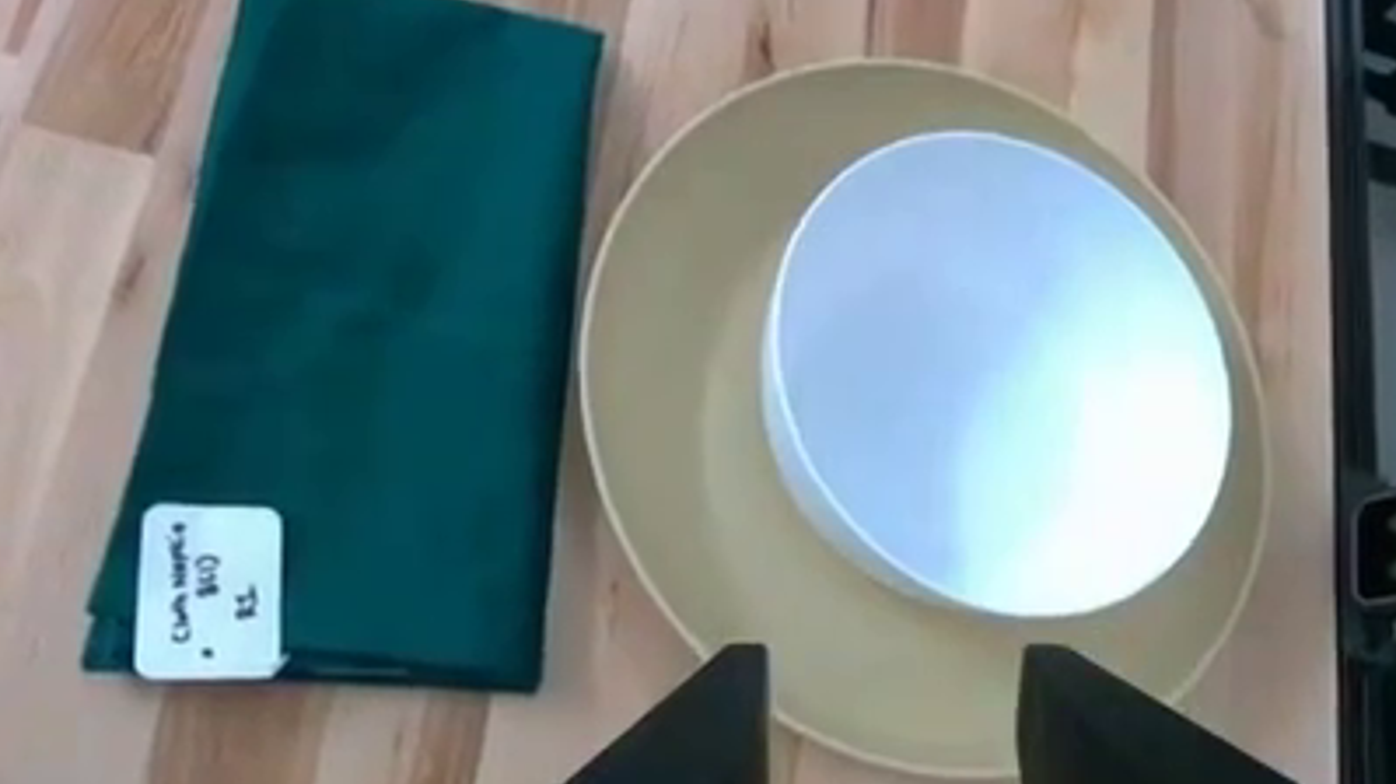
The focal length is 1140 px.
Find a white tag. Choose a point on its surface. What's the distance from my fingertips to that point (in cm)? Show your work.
Where the fingertips would meet: pixel (918, 705), depth ≈ 11.0 cm
White tag: pixel (211, 596), depth ≈ 31.2 cm
Ahead = object depth - fingertip depth = 31.2 - 11.0 = 20.2 cm
Right of the fingertips ≈ -17.6 cm
Down from the fingertips ≈ 0.6 cm
Straight-line distance = sqrt(ahead^2 + right^2 + down^2) = sqrt(20.2^2 + (-17.6)^2 + 0.6^2) = 26.8 cm
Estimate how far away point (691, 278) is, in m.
0.380
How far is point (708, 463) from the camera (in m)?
0.374
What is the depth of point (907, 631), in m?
0.382
